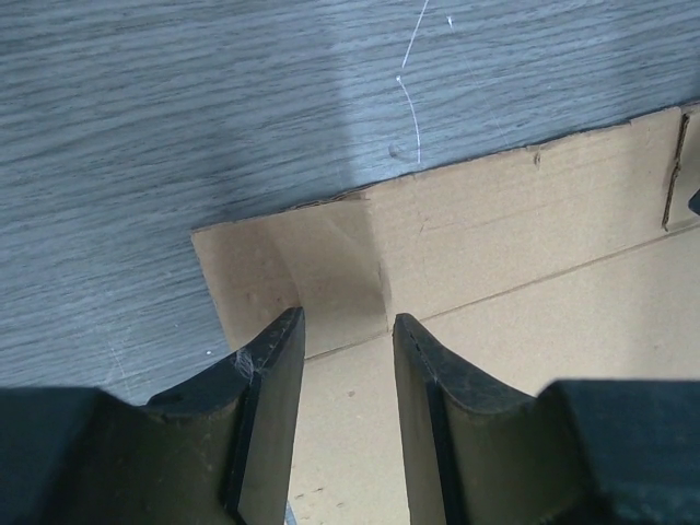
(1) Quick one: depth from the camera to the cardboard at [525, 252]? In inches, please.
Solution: About 6.9 in.
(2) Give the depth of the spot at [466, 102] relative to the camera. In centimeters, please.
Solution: About 14.4 cm.
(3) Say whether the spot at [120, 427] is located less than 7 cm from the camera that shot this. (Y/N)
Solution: Y.
